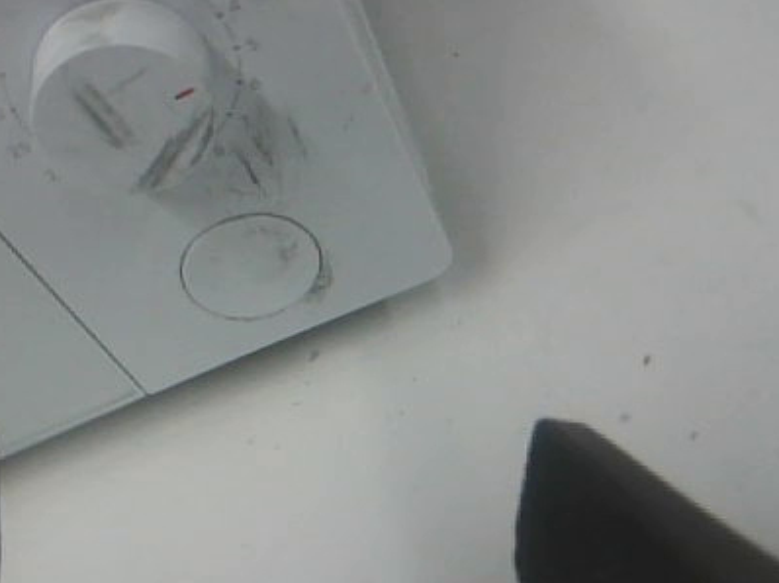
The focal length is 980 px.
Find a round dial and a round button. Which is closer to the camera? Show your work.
Round dial: pixel (128, 77), depth ≈ 18.3 cm
Round button: pixel (249, 267), depth ≈ 24.1 cm
Comparison: 18.3 < 24.1
Closer: round dial
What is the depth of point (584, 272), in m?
0.258
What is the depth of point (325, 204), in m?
0.231
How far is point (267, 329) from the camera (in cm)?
25.8
